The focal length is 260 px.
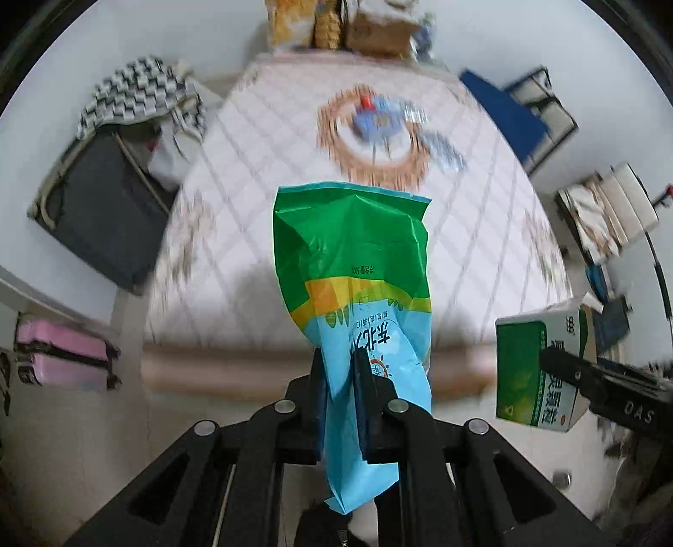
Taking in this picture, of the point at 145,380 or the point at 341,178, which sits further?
the point at 341,178

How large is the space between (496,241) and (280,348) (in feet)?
1.246

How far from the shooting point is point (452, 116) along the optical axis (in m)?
0.545

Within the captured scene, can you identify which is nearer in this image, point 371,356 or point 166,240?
point 371,356

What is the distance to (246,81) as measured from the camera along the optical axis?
564mm

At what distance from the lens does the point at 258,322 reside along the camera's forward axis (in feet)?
1.010

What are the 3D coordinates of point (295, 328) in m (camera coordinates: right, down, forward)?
(-0.049, 0.066, 0.309)

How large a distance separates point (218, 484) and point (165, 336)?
310 millimetres

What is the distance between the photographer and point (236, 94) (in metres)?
0.529

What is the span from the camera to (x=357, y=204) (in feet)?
0.378

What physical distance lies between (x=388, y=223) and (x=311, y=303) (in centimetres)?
5.1

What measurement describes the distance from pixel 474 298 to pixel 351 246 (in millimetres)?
303

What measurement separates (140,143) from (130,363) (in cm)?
96.7

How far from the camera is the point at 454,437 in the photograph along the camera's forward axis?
0.062 m

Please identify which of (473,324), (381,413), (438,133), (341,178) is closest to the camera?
(381,413)

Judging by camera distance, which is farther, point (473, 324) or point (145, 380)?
point (473, 324)

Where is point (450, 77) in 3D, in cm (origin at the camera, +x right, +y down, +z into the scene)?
(40.8, -72.2, 68.8)

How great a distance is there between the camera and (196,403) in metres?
0.258

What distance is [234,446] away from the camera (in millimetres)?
60

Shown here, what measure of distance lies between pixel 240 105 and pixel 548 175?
198.3 cm

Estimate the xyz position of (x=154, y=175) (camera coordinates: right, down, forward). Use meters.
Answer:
(-0.729, -0.406, 0.817)

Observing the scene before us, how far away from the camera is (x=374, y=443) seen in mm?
61

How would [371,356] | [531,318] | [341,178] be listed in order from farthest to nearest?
[341,178] → [531,318] → [371,356]
